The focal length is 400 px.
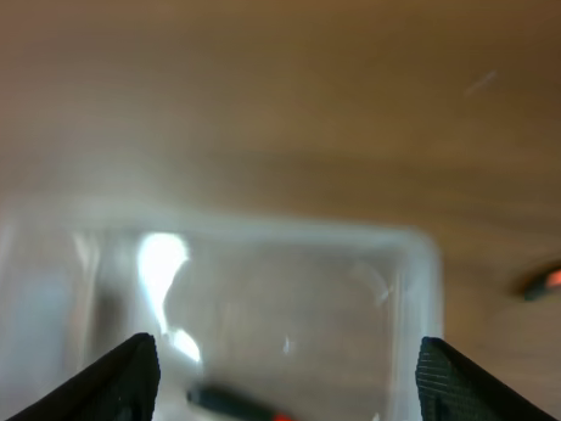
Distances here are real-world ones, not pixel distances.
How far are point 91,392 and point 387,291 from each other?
28.7 cm

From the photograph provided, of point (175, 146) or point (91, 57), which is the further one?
point (91, 57)

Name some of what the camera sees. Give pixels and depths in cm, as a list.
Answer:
- container (421, 282): 32.1 cm

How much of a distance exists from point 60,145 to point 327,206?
0.282 meters

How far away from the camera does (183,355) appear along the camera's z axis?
0.345 m

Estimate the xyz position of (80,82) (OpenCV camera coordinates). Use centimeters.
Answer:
(-21.0, -13.6, 41.7)

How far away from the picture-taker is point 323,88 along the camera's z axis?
36.7 cm

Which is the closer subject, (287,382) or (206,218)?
(287,382)

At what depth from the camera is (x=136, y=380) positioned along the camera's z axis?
0.269 ft

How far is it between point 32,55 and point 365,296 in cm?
43.5

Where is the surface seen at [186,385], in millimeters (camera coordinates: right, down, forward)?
(-80, 150, 340)

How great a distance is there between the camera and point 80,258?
0.379m

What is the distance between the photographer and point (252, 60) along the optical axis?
385 mm

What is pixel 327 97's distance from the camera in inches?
14.33

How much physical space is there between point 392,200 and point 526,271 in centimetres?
11.8

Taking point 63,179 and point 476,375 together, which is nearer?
point 476,375

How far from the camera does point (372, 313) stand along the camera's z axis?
1.061 feet

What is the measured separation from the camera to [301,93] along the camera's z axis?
1.213ft
